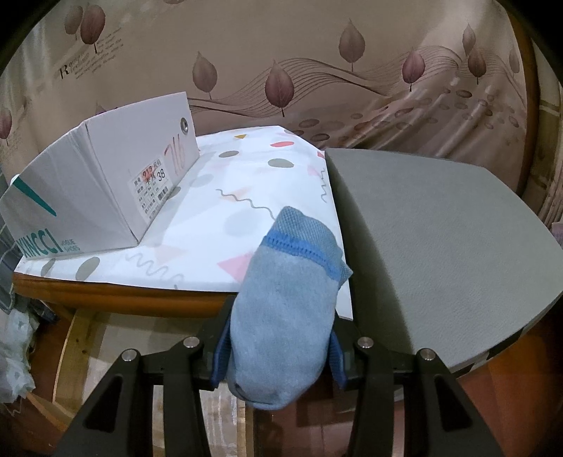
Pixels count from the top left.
depth of the patterned cover at (246, 197) (cm): 19.3
point (325, 302) to the patterned cover at (246, 197) straight line (cm): 13.2
point (382, 316) distance from viewpoint (cm): 15.6
deeper object, point (292, 130) vs the box at (106, 183): point (292, 130)
point (424, 322) behind point (325, 302) (depth) (cm): 2.9
measured depth of point (181, 276) (cm): 12.9
